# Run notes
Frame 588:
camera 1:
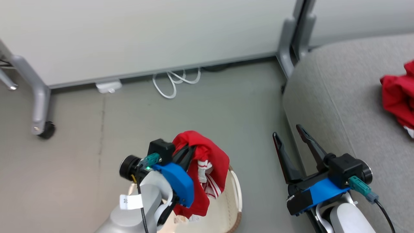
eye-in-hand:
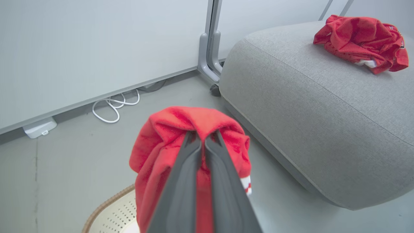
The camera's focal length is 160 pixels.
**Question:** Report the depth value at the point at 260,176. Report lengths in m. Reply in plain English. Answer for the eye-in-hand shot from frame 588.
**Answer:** The image puts the point at 260,176 at a depth of 0.540m.

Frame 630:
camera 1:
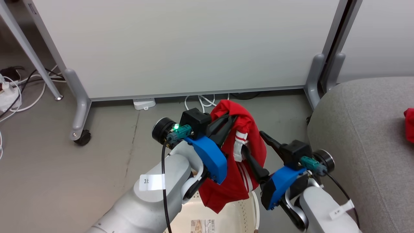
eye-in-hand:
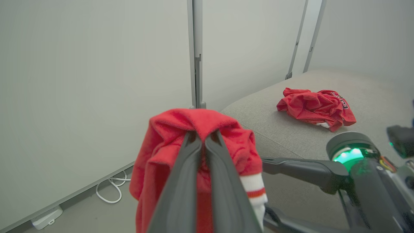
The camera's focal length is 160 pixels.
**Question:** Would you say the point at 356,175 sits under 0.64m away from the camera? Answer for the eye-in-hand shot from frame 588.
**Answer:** yes

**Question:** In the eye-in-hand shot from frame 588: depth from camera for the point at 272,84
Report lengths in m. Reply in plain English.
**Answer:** The point at 272,84 has a depth from the camera of 0.423m.

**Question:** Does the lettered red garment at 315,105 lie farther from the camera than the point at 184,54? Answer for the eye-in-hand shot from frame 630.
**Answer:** no

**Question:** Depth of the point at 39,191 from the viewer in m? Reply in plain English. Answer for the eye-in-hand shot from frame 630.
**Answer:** The image puts the point at 39,191 at a depth of 0.512m.

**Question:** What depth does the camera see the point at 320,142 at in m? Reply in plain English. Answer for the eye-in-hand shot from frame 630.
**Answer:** The point at 320,142 appears at a camera distance of 0.413m.

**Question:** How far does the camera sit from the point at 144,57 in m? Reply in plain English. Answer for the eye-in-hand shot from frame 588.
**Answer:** The image puts the point at 144,57 at a depth of 0.622m.

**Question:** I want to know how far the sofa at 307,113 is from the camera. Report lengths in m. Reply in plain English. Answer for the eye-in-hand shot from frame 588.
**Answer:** The distance from the camera to the sofa at 307,113 is 0.365m.

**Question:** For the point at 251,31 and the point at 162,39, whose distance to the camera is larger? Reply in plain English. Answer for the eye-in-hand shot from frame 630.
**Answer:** When the point at 251,31 and the point at 162,39 are compared by camera distance, the farther is the point at 251,31.

